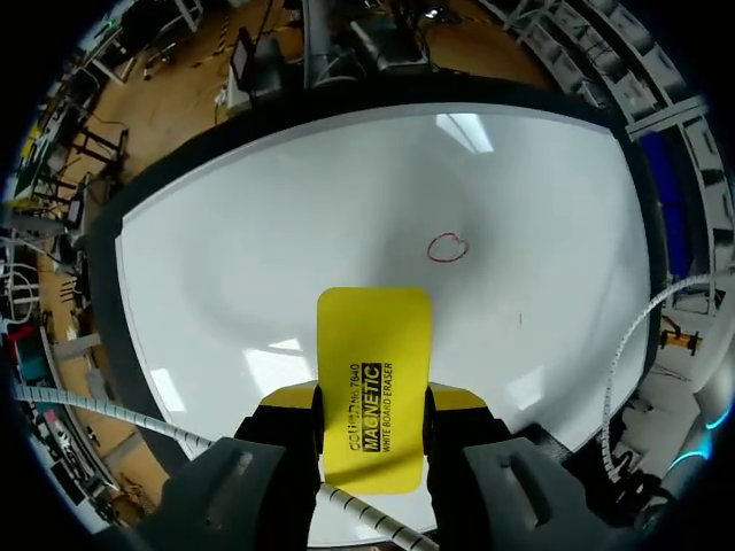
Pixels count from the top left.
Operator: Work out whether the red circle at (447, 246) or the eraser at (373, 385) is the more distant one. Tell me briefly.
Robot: I think the red circle.
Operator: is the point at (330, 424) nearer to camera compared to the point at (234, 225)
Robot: yes
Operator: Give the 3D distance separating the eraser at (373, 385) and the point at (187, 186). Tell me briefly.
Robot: Close to 26 cm.
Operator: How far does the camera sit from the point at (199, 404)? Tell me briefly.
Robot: Maybe 20 cm.
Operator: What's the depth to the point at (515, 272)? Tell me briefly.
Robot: Maybe 22 cm.
